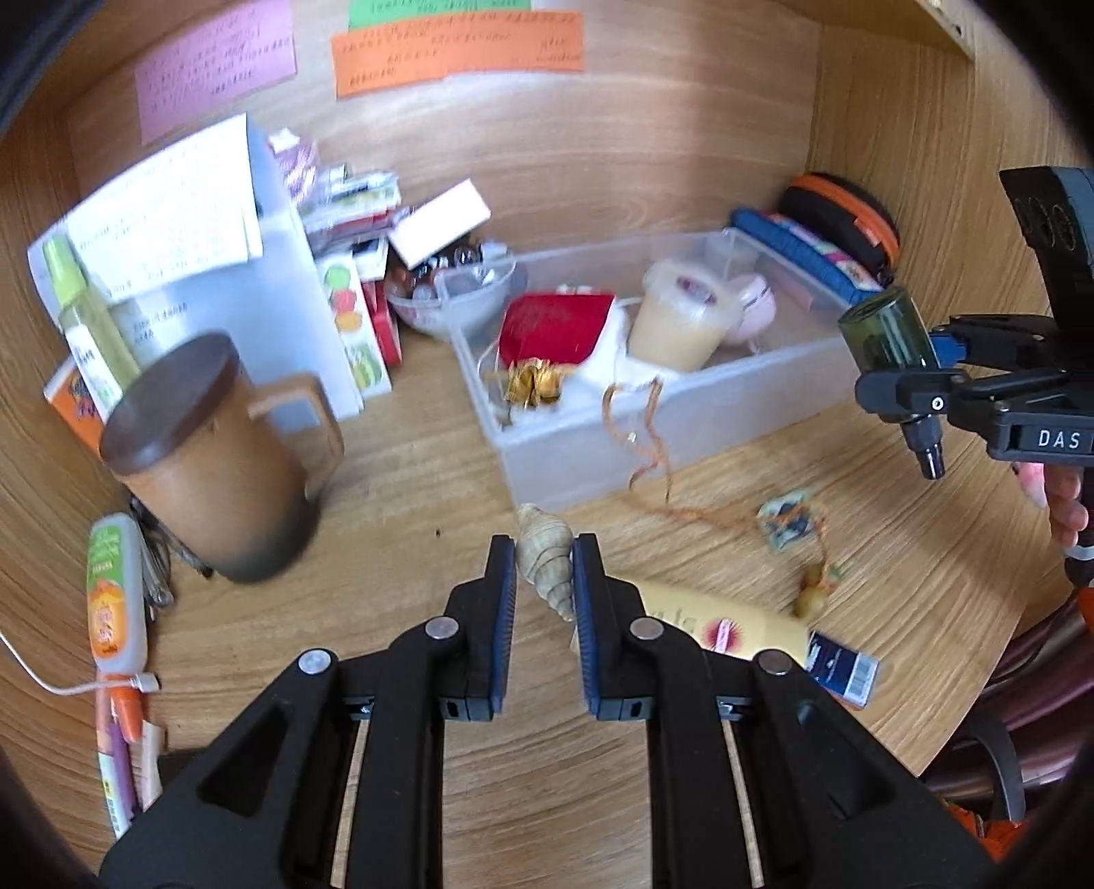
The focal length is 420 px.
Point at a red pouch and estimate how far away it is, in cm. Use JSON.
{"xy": [556, 328], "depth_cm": 23.2}
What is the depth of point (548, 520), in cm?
12.8
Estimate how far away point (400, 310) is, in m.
0.29
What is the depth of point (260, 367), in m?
0.23
